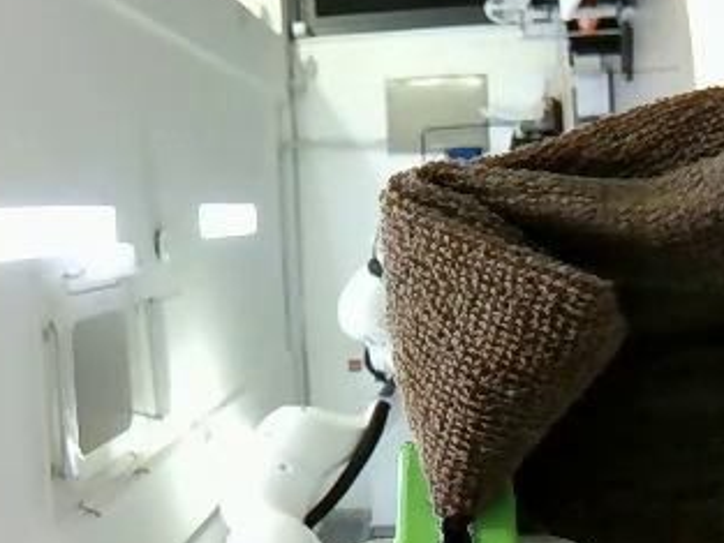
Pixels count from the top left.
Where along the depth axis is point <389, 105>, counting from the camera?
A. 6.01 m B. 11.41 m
A. 6.01 m
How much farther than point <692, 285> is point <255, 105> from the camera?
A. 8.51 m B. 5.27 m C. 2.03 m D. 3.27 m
B. 5.27 m
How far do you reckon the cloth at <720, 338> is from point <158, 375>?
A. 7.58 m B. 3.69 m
B. 3.69 m
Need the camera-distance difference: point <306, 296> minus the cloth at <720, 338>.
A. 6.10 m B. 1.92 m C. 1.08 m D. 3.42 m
A. 6.10 m
